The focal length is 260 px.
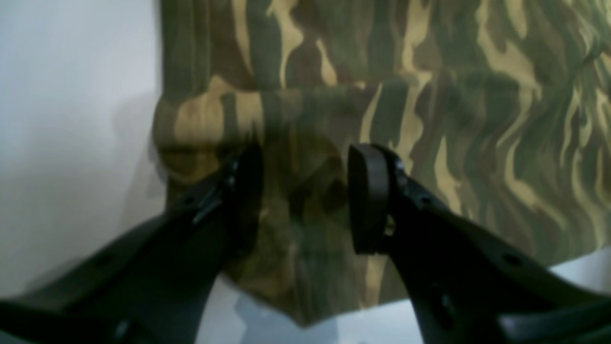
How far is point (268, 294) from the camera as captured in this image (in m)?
0.123

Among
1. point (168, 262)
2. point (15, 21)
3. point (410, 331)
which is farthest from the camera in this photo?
point (410, 331)

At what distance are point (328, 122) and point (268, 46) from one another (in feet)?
0.155

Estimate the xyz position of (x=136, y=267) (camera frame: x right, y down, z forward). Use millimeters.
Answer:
(-38, 20, 56)

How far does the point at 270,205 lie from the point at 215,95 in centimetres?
5.9

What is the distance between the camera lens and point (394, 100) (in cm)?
14.2

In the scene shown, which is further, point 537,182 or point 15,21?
point 537,182

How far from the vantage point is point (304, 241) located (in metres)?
0.131

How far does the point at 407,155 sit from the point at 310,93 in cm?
6.6

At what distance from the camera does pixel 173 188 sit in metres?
0.115

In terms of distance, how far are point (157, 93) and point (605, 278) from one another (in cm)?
31.4

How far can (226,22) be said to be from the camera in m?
0.122

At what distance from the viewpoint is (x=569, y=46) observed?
17.7cm

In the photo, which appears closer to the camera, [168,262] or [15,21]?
[168,262]

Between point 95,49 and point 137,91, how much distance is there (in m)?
0.024

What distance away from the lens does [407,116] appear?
0.483ft

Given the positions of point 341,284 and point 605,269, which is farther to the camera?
point 605,269

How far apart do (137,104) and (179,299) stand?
8.5cm

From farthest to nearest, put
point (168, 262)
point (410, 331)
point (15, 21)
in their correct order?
point (410, 331) > point (15, 21) > point (168, 262)

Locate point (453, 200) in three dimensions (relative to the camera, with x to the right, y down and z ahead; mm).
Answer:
(80, 15, 146)

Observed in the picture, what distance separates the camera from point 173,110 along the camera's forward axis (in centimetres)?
11.3

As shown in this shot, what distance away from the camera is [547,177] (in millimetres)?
178

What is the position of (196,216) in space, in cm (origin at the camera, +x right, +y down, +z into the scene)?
(-3.3, 1.2, 7.6)
